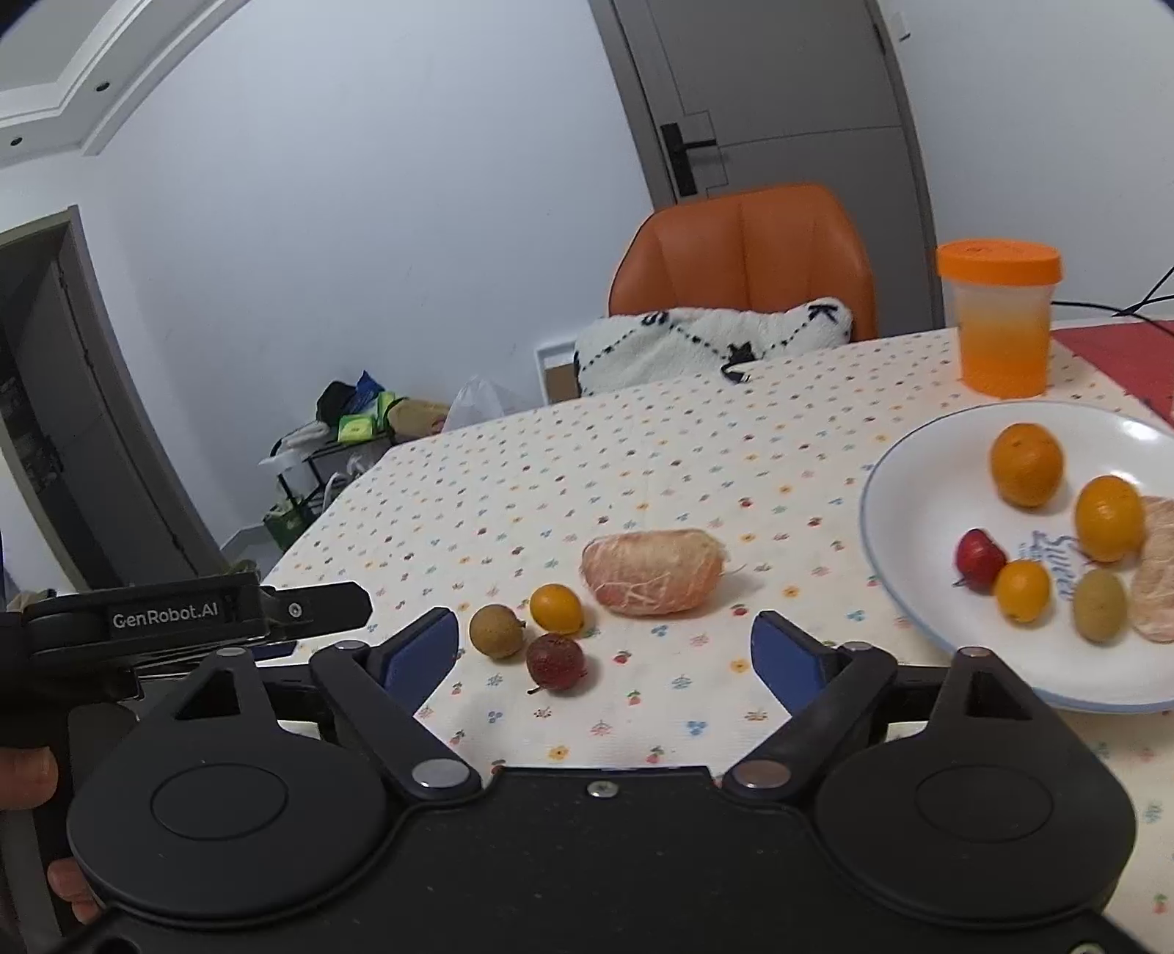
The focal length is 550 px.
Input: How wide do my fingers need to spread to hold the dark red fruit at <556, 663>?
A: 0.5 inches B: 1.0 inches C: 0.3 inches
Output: B
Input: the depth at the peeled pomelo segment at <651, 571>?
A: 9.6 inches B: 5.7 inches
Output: A
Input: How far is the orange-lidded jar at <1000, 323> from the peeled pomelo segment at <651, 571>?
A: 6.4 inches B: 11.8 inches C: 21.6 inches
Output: B
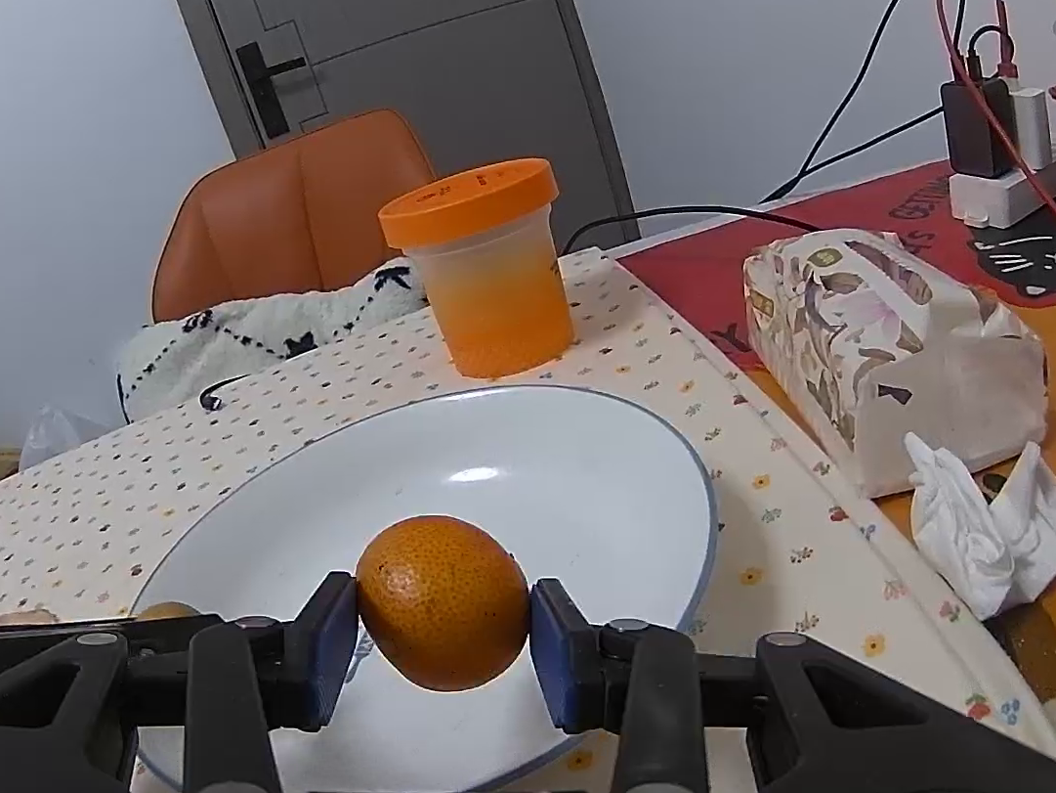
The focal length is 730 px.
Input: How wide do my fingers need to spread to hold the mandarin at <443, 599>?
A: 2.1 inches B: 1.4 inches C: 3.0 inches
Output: B
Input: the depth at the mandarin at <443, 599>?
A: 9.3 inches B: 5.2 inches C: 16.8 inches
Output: B
